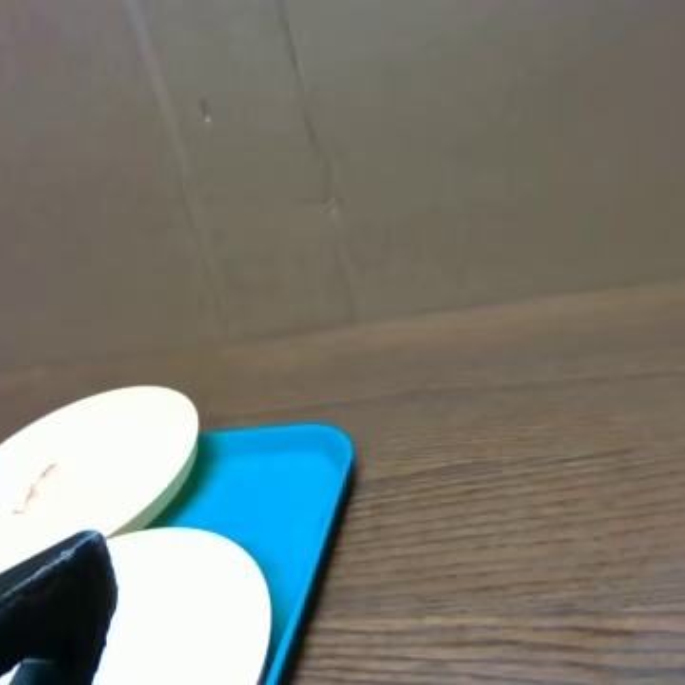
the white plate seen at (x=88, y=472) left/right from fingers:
24cm left
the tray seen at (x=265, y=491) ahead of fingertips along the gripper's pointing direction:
26cm
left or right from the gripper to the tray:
left
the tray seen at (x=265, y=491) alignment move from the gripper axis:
10cm left, 19cm down
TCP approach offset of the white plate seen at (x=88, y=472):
31cm
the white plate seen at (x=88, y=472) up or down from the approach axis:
down
